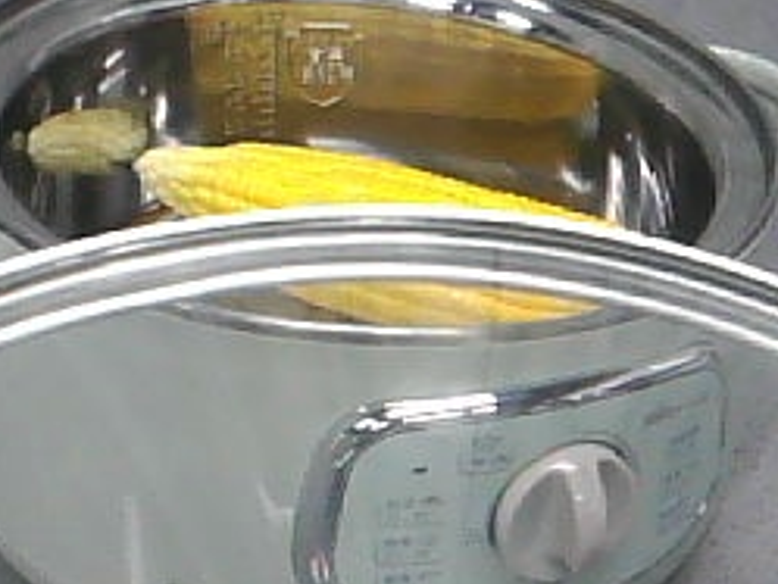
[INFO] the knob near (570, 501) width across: 4.0cm
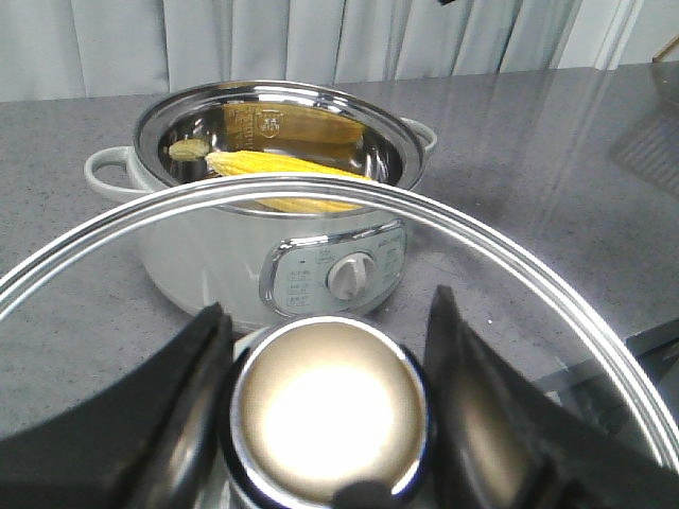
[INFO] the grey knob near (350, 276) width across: 3.8cm
